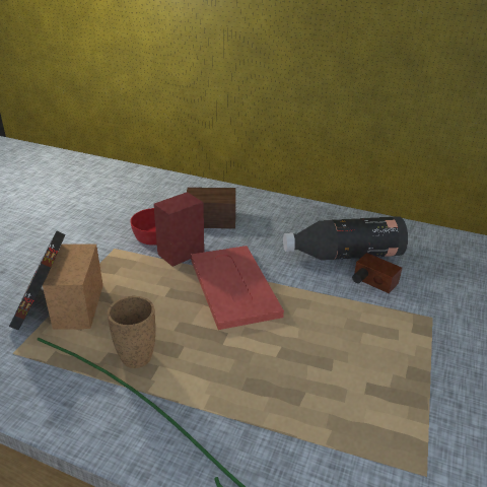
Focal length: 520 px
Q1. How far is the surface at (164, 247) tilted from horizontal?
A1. about 90 deg

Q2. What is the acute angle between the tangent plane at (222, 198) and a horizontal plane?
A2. about 1 deg

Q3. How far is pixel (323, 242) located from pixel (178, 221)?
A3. about 234mm

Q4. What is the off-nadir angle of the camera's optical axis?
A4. about 57 deg

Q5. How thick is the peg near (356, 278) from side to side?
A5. about 16mm

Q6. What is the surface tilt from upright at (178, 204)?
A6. about 89 deg

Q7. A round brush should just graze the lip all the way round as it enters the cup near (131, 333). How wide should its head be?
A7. about 51mm

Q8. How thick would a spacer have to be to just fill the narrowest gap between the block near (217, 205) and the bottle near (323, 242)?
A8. about 112mm

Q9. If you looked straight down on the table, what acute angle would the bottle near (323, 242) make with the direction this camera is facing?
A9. about 81 deg

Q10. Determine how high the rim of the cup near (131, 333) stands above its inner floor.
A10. about 76mm

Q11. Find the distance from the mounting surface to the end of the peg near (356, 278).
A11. about 22mm

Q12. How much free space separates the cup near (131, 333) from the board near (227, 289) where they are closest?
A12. about 94mm

